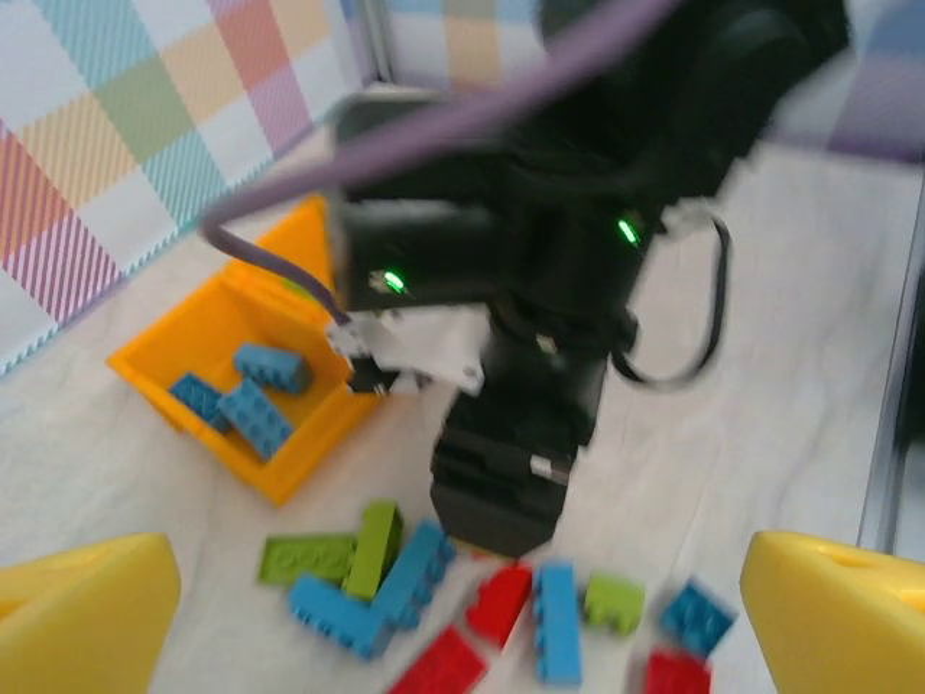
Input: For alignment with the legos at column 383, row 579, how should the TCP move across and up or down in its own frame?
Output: left 4.5 cm / down 21.4 cm
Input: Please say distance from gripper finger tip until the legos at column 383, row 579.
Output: around 28.9 cm
